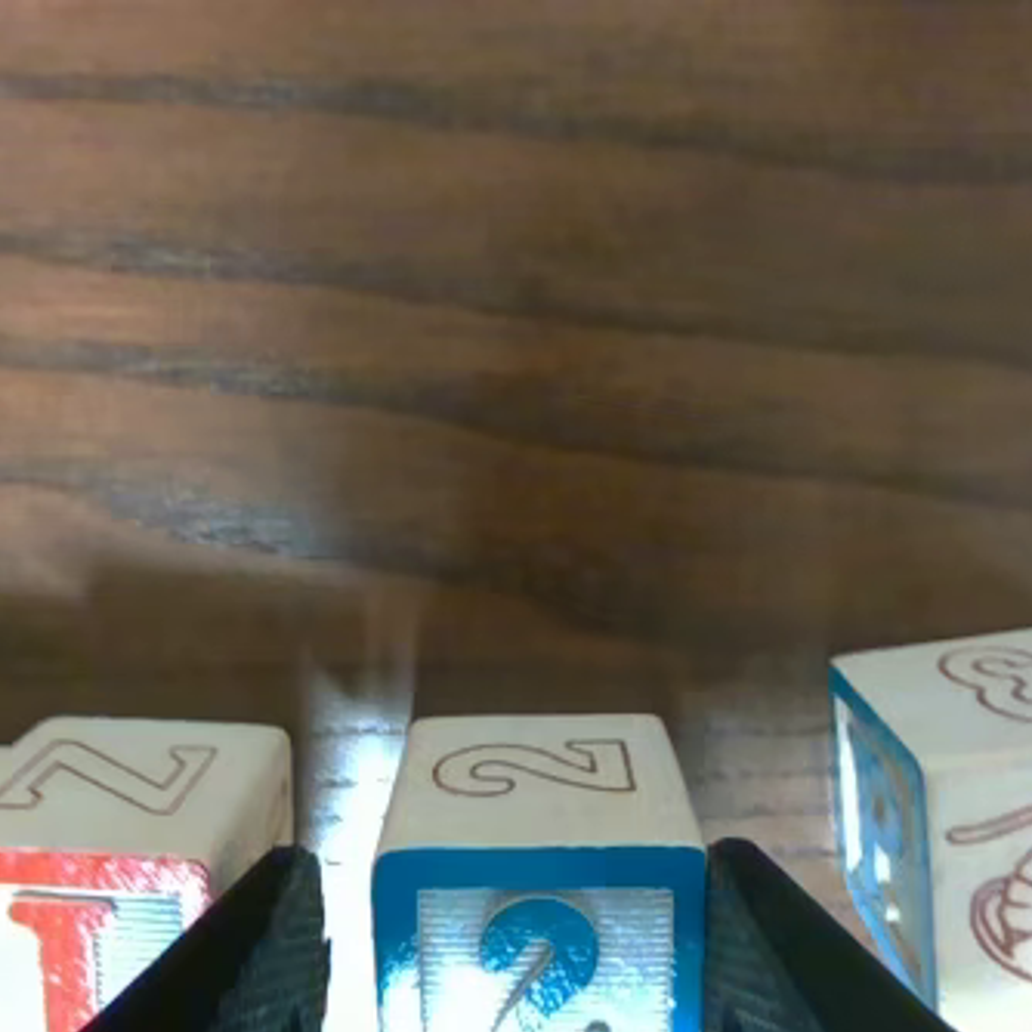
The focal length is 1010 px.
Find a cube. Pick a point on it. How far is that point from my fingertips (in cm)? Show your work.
Where the fingertips would meet: at (495, 920), depth ≈ 9.5 cm
Cube: at (539, 882), depth ≈ 8.5 cm
Forward = object depth - fingertip depth = 8.5 - 9.5 = -1.0 cm
Right of the fingertips ≈ 0.4 cm
Down from the fingertips ≈ -0.7 cm
Total distance = sqrt(forward^2 + right^2 + down^2) = sqrt((-1.0)^2 + 0.4^2 + (-0.7)^2) = 1.3 cm
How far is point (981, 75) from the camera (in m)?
0.100
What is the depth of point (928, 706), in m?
0.096
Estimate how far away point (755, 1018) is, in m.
0.072
